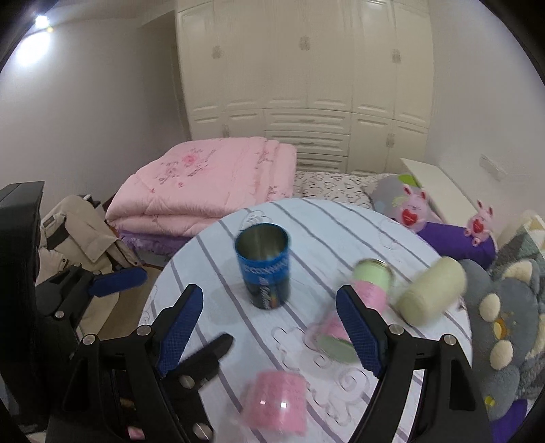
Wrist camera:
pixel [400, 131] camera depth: 1.49 m
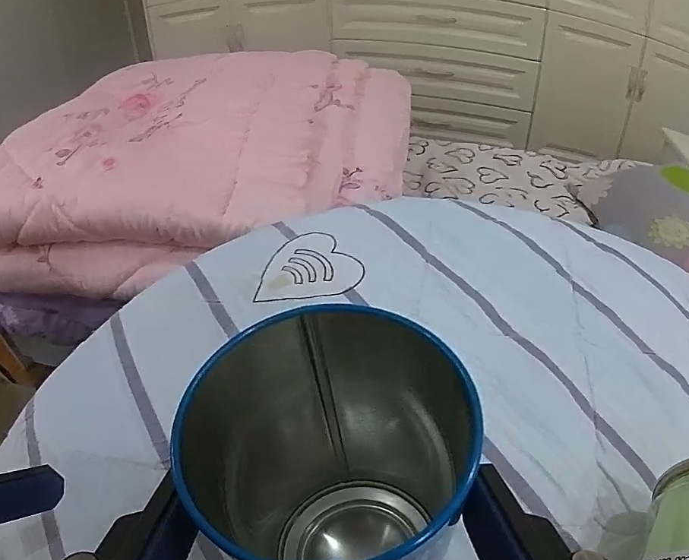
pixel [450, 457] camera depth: 0.11 m
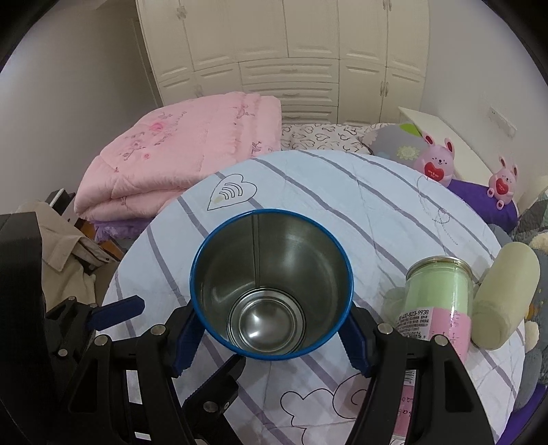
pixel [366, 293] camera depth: 0.17 m
